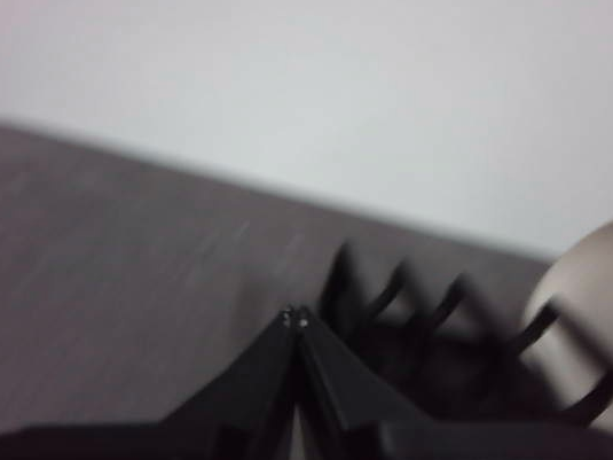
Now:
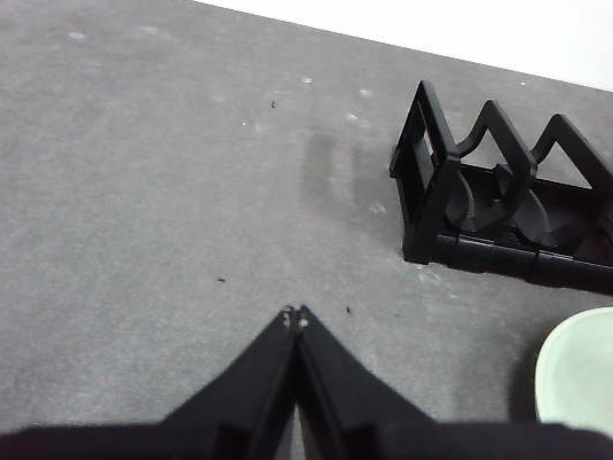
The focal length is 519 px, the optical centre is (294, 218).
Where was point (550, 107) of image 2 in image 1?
[454, 263]
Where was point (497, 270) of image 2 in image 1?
hidden
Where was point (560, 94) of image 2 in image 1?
[463, 251]
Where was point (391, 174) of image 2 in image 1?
hidden
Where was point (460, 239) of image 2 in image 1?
hidden
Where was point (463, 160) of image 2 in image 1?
[379, 315]
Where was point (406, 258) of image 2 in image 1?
hidden
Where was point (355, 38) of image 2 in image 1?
[284, 194]
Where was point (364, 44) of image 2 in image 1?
[292, 199]
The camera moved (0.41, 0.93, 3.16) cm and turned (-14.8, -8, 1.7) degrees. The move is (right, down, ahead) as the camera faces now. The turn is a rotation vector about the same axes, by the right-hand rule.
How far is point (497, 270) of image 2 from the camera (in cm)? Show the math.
Same point in image 1: hidden, so can't triangulate
Depth ≈ 33.9 cm
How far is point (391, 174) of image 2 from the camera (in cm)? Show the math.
Same point in image 1: hidden, so can't triangulate
Depth ≈ 41.7 cm
